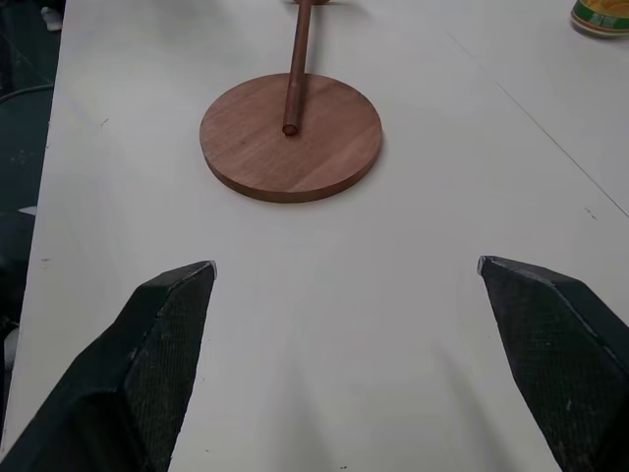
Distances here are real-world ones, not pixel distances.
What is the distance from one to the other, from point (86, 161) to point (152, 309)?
263 mm

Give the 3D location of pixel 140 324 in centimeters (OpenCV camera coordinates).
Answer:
(-2.9, 1.5, 6.7)

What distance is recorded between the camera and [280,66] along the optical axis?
1.164ft

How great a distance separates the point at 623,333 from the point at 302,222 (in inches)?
7.83

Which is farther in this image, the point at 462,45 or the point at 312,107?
the point at 462,45

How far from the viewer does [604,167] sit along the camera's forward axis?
0.937 feet

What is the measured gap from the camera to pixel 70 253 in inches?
9.36

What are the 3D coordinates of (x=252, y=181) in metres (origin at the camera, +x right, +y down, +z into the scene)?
(-0.038, -0.037, 0.261)

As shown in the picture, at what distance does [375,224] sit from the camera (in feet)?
0.82

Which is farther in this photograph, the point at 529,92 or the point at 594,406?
the point at 529,92

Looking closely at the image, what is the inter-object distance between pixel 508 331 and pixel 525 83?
0.33 meters

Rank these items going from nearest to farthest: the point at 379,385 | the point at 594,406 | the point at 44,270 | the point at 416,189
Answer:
the point at 594,406, the point at 379,385, the point at 44,270, the point at 416,189

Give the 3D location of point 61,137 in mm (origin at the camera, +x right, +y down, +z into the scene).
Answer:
(-195, -78, 301)

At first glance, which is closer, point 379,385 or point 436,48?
point 379,385

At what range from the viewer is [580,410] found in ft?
0.21

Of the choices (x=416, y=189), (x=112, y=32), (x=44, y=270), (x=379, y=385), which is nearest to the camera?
(x=379, y=385)

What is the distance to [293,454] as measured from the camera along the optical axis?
6.87 inches

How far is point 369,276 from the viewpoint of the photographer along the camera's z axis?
22.9 cm

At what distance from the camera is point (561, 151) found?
29.5cm

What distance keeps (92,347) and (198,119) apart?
0.28m

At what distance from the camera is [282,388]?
0.627 ft

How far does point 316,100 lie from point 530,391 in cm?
27.2

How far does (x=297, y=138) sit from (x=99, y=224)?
0.15 meters
